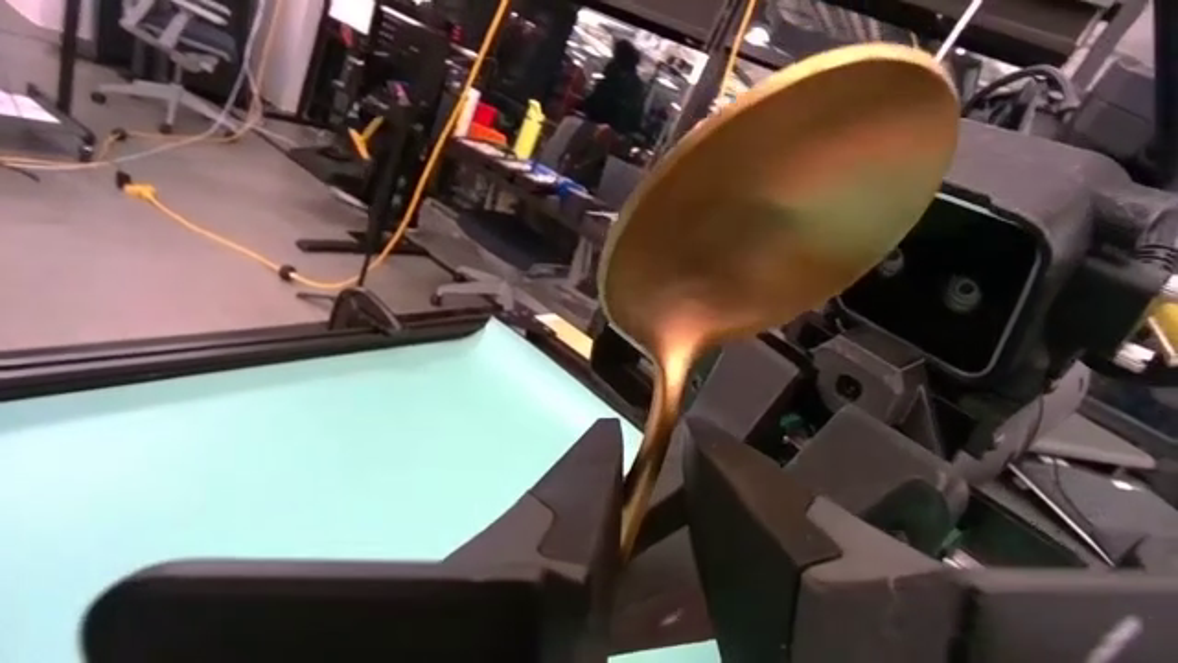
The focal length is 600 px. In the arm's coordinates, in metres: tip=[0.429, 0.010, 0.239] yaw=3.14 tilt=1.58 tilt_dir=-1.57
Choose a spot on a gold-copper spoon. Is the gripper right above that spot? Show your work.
Gold-copper spoon: pixel (785, 203)
Going straight down, the gripper lands at: (649, 441)
Gap right in the picture ≈ 0.002 m
Gap up in the picture ≈ 0.009 m
Picture right, in the arm's axes = (cos(yaw), sin(yaw)) = (cos(3.14), sin(3.14)) = (-1.000, 0.002)
Picture up, in the arm's axes = (-sin(yaw), cos(yaw)) = (-0.002, -1.000)
Move = gap right × picture right + gap up × picture up = 0.002 × (-1.000, 0.002) + 0.009 × (-0.002, -1.000) = (-0.002, -0.009) m
Target = tip + move = (0.429, 0.010) + (-0.002, -0.009) = (0.427, 0.001) m
Distance to move = √((-0.002)² + (-0.009)²) = 0.009 m
Lined up (within 0.02 m)? 0.009 < 0.02, so yes
